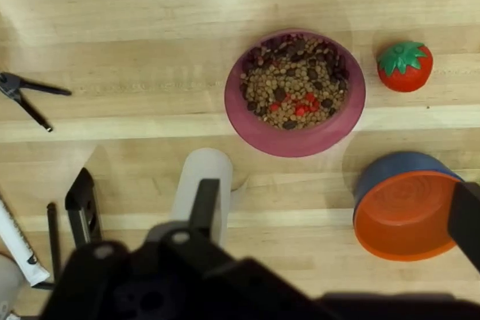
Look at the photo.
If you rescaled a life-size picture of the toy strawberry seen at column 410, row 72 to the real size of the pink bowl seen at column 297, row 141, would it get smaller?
no
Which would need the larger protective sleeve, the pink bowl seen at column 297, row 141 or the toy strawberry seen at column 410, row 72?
the pink bowl
